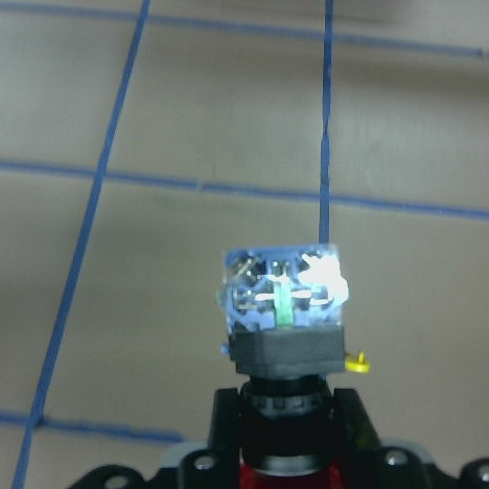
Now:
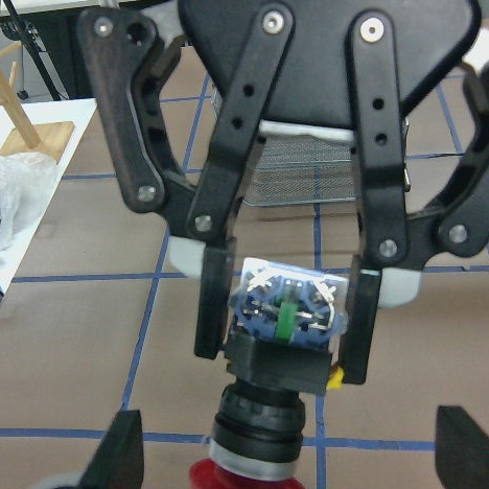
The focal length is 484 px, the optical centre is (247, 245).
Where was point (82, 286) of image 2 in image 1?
[49, 25]
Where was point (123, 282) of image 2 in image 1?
[101, 26]
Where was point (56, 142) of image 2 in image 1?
out of view
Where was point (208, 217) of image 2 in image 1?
moved
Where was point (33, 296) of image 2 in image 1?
out of view
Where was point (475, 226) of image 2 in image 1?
moved
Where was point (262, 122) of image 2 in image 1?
moved
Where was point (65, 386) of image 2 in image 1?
[34, 125]
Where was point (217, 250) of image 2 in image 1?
moved
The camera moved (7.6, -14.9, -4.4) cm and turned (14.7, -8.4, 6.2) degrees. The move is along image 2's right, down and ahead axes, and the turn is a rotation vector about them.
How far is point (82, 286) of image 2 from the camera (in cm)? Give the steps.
In image 1: (49, 25)
Lens distortion: small
With the camera's turn undone = (49, 25) rotated by (-14.7, 8.4, -6.2) degrees = (125, 184)
Disparity in y = 184 − 286 = -102 px
Pixels from centre = 184 − 245 = -61 px
Depth = (focal length × move down − pixels from centre × move ahead) / disparity = (484 × (-14.9) − (-61) × (-4.4)) / (-102) = (-7211.6 − 268.4) / (-102) = -7480 / (-102) = 73.3 cm
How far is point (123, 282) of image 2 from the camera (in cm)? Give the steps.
In image 1: (101, 26)
Lens distortion: small
With the camera's turn undone = (101, 26) rotated by (-14.7, 8.4, -6.2) degrees = (169, 179)
Disparity in y = 179 − 282 = -103 px
Pixels from centre = 179 − 245 = -66 px
Depth = (focal length × move down − pixels from centre × move ahead) / disparity = (484 × (-14.9) − (-66) × (-4.4)) / (-103) = (-7211.6 − 290.4) / (-103) = -7502 / (-103) = 72.8 cm
